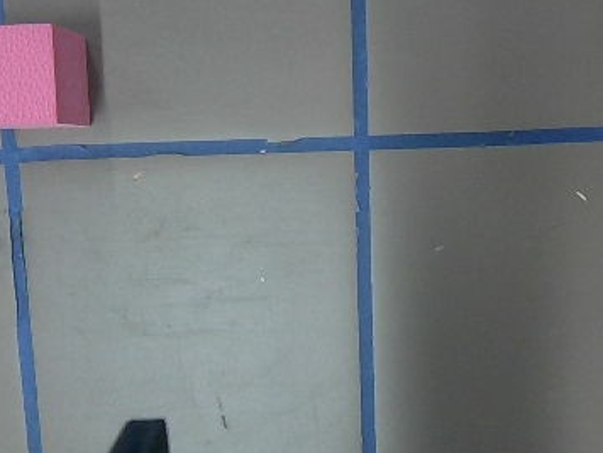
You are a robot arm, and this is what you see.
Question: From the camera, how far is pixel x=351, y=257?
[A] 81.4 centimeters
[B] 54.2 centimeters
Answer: B

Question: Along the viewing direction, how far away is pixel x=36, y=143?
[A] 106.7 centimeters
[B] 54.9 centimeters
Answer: B

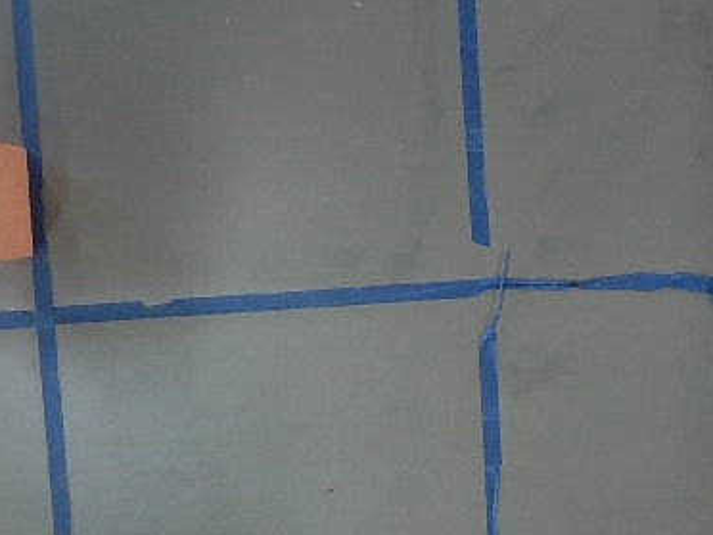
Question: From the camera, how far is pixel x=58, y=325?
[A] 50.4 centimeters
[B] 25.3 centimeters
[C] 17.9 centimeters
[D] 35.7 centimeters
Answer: A

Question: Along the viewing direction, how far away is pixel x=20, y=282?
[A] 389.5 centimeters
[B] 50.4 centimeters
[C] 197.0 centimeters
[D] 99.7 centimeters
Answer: B

